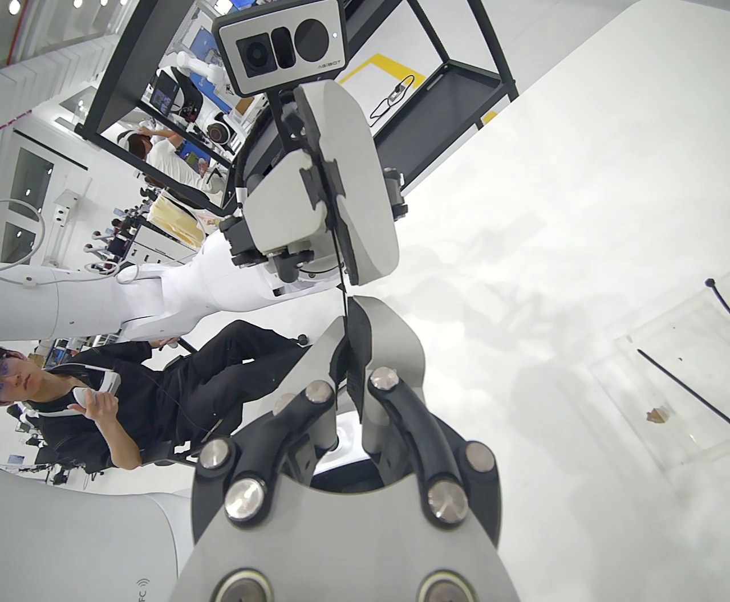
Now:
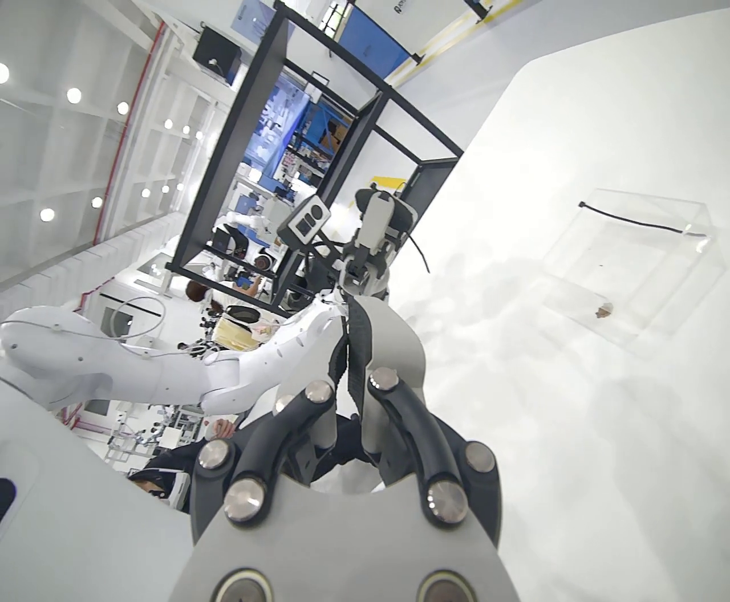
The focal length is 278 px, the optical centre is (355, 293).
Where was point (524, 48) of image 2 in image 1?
out of view
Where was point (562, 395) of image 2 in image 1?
[569, 485]
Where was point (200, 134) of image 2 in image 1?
out of view
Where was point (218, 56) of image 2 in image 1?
out of view
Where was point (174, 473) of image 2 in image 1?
[101, 364]
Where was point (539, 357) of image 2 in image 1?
[558, 429]
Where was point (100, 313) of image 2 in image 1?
[14, 153]
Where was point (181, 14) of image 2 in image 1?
out of view
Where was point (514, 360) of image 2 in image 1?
[526, 416]
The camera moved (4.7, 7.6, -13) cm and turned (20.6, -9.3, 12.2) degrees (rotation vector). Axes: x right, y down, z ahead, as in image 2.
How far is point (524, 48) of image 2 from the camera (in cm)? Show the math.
In image 1: out of view, so can't triangulate
Estimated depth ≈ 164.1 cm
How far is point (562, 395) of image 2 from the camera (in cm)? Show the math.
In image 1: (569, 485)
Lens distortion: too large to triangulate
Estimated depth ≈ 24.7 cm
